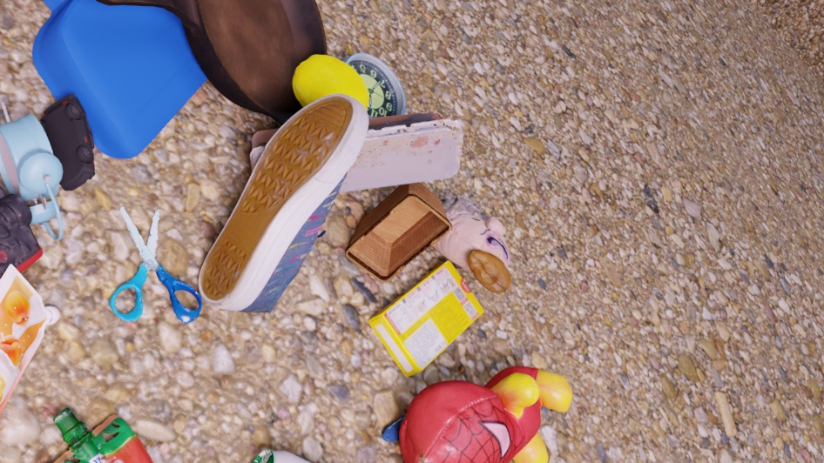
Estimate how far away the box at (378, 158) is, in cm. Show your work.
Opposite edges: (251, 165), (463, 141)
Physical size ≈ 22.7 cm
Size in pixels = √((463 - 251)² + (165 - 141)²) = 213 px
Focal length ≈ 800 px
Distance = focal length × physical size / size in pixels = 800 × 22.7 / 213 = 85.3 cm
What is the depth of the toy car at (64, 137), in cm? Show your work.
Opposite edges: (56, 100), (83, 183)
Physical size ≈ 8.1 cm
Size in pixels = √((83 - 56)² + (183 - 100)²) = 87 px
Distance = focal length × physical size / size in pixels = 800 × 8.1 / 87 = 74.5 cm
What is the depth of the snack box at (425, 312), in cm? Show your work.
Opposite edges: (387, 351), (468, 287)
Physical size ≈ 11.8 cm
Size in pixels = √((468 - 387)² + (351 - 287)²) = 103 px
Distance = focal length × physical size / size in pixels = 800 × 11.8 / 103 = 91.7 cm
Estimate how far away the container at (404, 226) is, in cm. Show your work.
Opposite edges: (357, 265), (437, 195)
Physical size ≈ 11.8 cm
Size in pixels = √((437 - 357)² + (265 - 195)²) = 106 px
Distance = focal length × physical size / size in pixels = 800 × 11.8 / 106 = 89.1 cm
